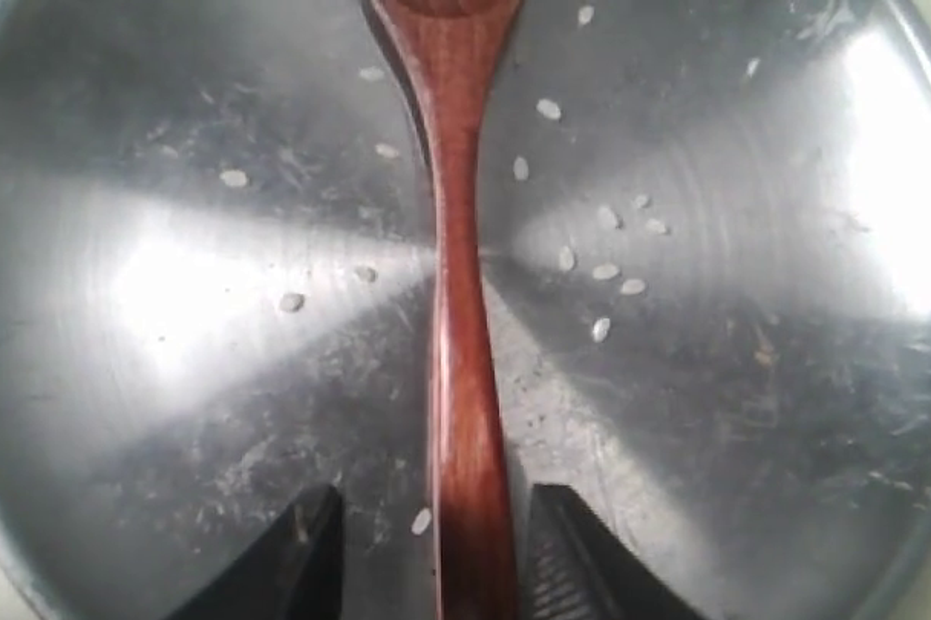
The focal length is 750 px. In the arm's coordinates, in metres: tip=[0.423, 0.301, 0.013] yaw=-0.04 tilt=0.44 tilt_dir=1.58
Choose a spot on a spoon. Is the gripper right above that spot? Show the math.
Spoon: at (447, 42)
Going straight down, the gripper lands at: (440, 522)
Error right in the image ≈ -0.001 m
Error up in the image ≈ 0.091 m
Image right, in the arm's axes = (cos(yaw), sin(yaw)) = (cos(-0.04), sin(-0.04)) = (0.999, -0.040)
Image up, in the arm's axes = (-sin(yaw), cos(yaw)) = (0.040, 0.999)
Move = error right * image right + error up * image up = -0.001 * (0.999, -0.040) + 0.091 * (0.040, 0.999) = (0.003, 0.091) m
Target = tip + move = (0.423, 0.301) + (0.003, 0.091) = (0.426, 0.392) m
Length of the move = sqrt(0.003^2 + 0.091^2) = 0.091 m
Lined up (within 0.02 m)? 0.091 >= 0.02, so no
